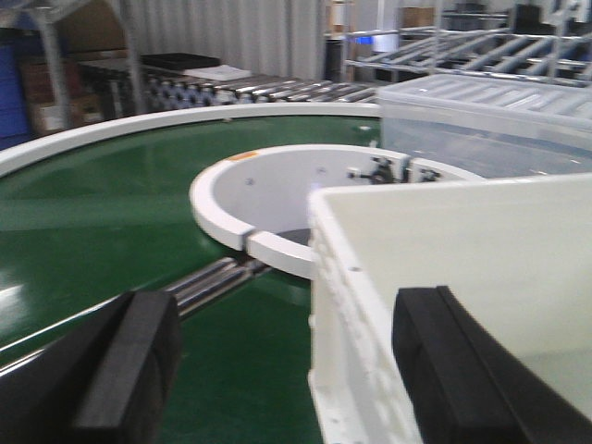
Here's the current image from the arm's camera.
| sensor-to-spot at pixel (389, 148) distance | 49.3 in |
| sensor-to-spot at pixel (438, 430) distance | 3.4 in |
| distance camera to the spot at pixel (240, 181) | 43.2 in |
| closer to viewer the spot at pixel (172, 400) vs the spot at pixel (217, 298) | the spot at pixel (172, 400) |
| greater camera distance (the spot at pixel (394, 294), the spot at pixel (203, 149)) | the spot at pixel (203, 149) |
